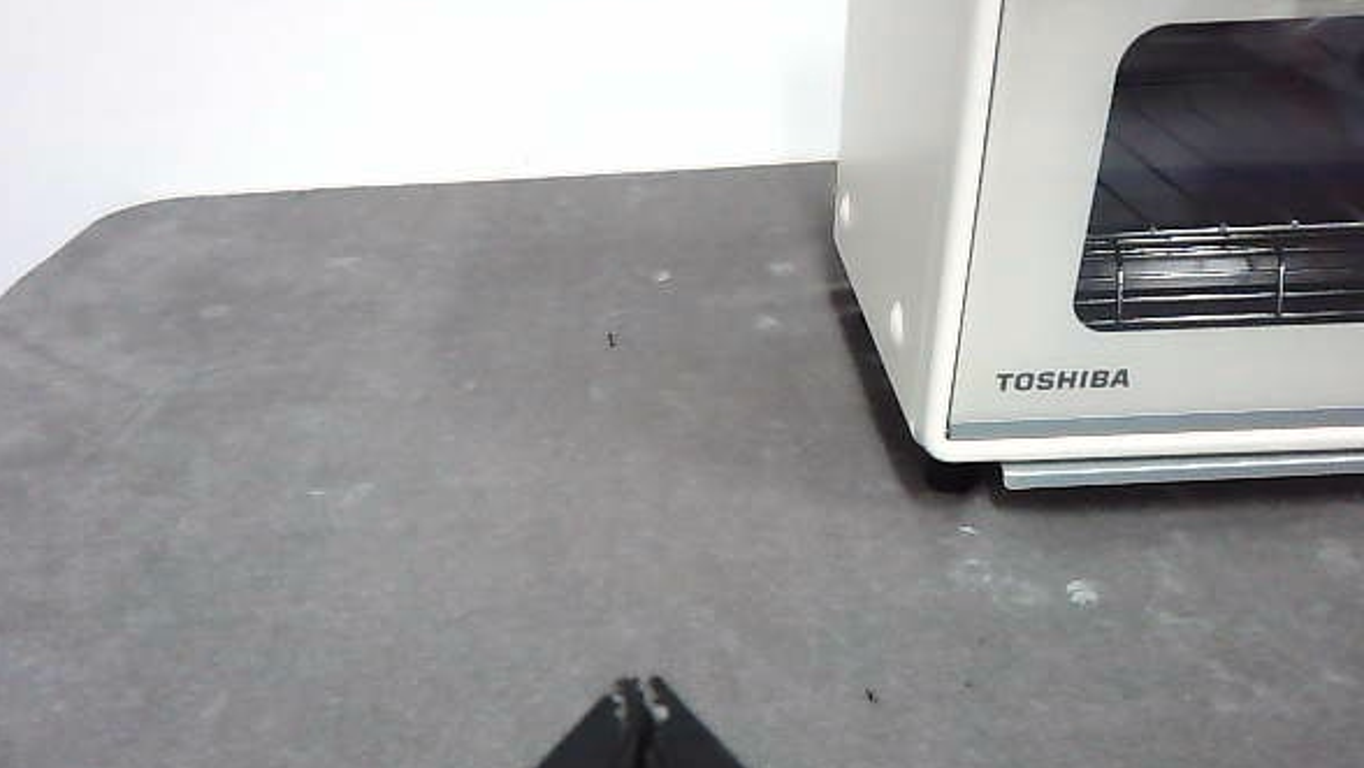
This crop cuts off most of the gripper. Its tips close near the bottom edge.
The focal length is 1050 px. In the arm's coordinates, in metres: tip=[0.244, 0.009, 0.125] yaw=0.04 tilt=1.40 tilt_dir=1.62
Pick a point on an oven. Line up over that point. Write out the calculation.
Oven: at (1098, 230)
Where the gripper would land: below the picture
Gap right in the picture ≈ 0.134 m
Gap up in the picture ≈ 0.218 m
Picture right, in the arm's axes = (cos(yaw), sin(yaw)) = (cos(0.04), sin(0.04)) = (0.999, 0.040)
Picture up, in the arm's axes = (-sin(yaw), cos(yaw)) = (-0.040, 0.999)
Move = gap right * picture right + gap up * picture up = 0.134 * (0.999, 0.040) + 0.218 * (-0.040, 0.999) = (0.125, 0.223) m
Target = tip + move = (0.244, 0.009) + (0.125, 0.223) = (0.369, 0.232) m
Length of the move = sqrt(0.125^2 + 0.223^2) = 0.256 m
Lined up before the move (within 0.02 m)? 0.256 >= 0.02, so no
